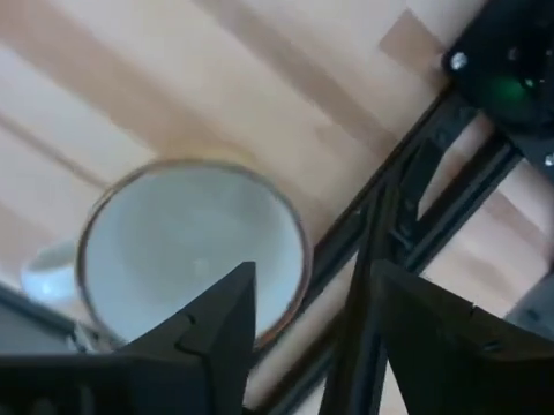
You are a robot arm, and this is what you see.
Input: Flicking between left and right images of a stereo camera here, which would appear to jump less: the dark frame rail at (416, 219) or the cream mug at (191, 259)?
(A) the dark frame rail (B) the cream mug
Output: A
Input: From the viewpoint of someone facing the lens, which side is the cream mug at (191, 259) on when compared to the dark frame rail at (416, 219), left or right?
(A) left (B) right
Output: B
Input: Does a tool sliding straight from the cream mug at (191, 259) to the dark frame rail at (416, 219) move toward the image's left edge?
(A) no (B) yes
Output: A
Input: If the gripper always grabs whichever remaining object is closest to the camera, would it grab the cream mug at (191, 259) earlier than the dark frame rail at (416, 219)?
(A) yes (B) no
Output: A
